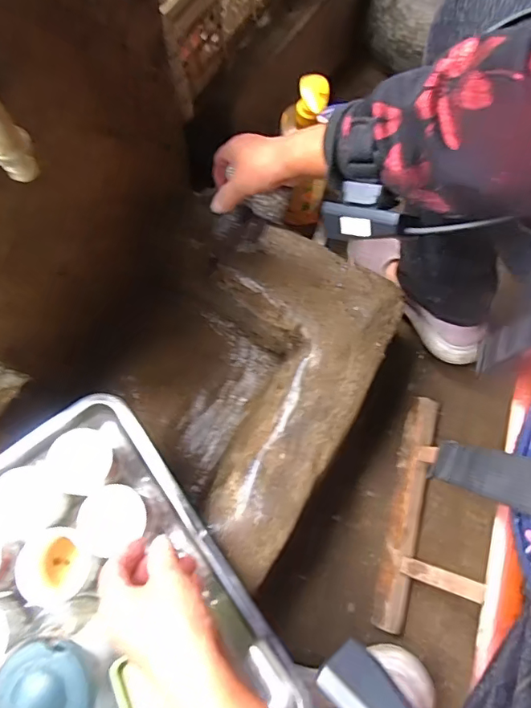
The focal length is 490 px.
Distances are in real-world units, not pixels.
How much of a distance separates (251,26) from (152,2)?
0.332 meters

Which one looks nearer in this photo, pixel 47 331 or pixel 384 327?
pixel 47 331

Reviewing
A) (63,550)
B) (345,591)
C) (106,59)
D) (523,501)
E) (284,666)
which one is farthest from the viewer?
(345,591)

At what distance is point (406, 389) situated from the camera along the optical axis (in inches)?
30.24

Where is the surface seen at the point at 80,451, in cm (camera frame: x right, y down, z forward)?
(-22.2, 11.5, 58.7)

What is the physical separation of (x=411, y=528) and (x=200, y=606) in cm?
43.4

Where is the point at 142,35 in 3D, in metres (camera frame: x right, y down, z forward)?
(-0.111, -0.290, 0.413)

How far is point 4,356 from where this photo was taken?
0.524 m

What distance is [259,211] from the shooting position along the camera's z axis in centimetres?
50.6

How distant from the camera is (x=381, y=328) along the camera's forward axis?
624 millimetres

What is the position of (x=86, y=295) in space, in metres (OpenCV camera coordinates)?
(-0.223, -0.073, 0.590)

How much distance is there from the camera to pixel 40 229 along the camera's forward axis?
448 mm

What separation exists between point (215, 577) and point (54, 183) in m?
0.425

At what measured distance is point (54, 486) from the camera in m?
0.570

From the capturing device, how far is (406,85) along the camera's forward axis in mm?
332

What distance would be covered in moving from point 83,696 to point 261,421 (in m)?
0.312

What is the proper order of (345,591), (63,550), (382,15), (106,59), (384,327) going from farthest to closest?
(382,15) → (345,591) → (384,327) → (63,550) → (106,59)

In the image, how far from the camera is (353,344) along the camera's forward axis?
0.610m

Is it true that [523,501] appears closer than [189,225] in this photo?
Yes

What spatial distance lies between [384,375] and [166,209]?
40.6 cm

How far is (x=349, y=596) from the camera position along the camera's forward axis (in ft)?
2.260

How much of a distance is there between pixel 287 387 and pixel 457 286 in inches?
9.43

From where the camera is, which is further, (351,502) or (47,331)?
(351,502)
